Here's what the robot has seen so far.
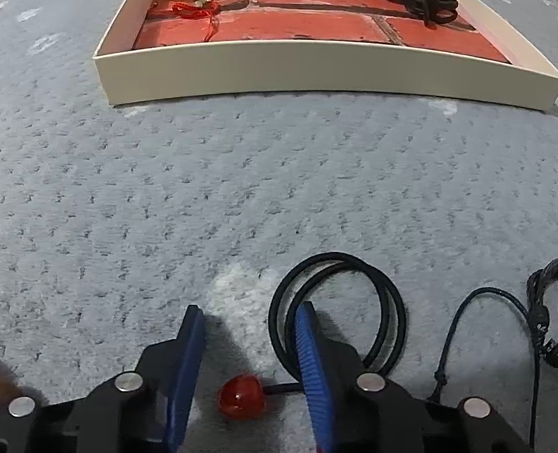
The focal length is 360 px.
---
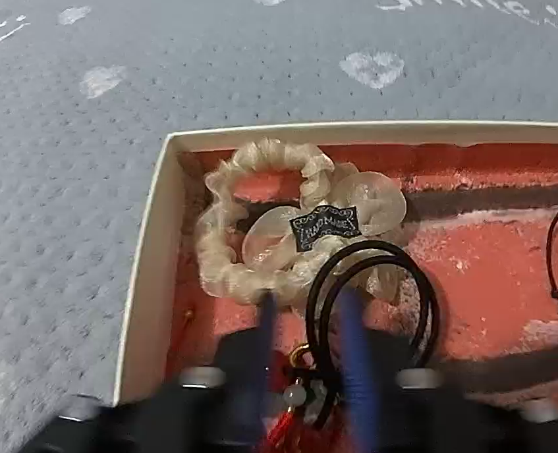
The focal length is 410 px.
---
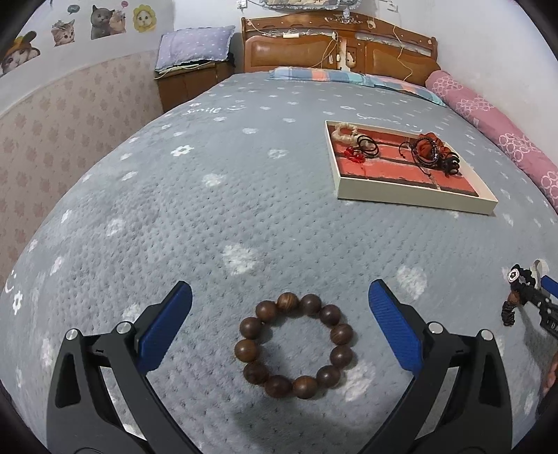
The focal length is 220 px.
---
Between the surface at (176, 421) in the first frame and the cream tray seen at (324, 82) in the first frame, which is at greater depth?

The cream tray seen at (324, 82) in the first frame.

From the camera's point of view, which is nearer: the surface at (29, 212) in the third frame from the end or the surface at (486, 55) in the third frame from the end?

The surface at (29, 212) in the third frame from the end.

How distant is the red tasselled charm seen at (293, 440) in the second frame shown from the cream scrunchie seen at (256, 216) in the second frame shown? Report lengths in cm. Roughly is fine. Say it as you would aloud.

Nine centimetres.

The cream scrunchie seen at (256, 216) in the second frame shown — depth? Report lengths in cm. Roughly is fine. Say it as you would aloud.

Seventeen centimetres.

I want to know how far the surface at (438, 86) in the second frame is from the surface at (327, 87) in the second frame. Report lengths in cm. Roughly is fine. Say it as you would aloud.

Seven centimetres.

